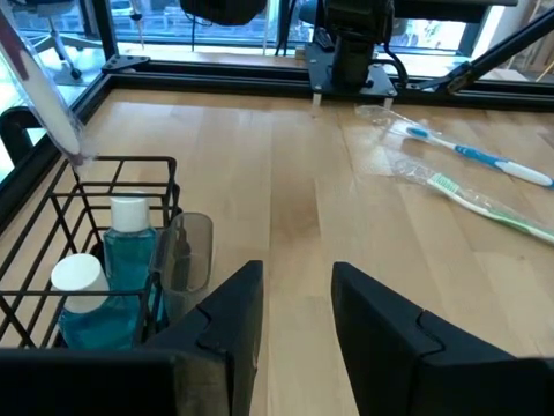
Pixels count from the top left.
The segment joining the caddy located at (109, 250) and the spot at pixel (306, 383) has a length of 15.4 cm.
In the comparison between the spot at pixel (306, 383) and the spot at pixel (481, 342), the closer to the camera is the spot at pixel (481, 342).
Measured from the camera, the spot at pixel (402, 125) is 52.7 cm away.
Relative to the camera, the spot at pixel (226, 83) sits at a depth of 56.0 cm.
The distance between the lens and the caddy located at (109, 250) is 23.0 cm.
The spot at pixel (179, 153) is farther from the camera than the spot at pixel (59, 247) by 12.4 cm.
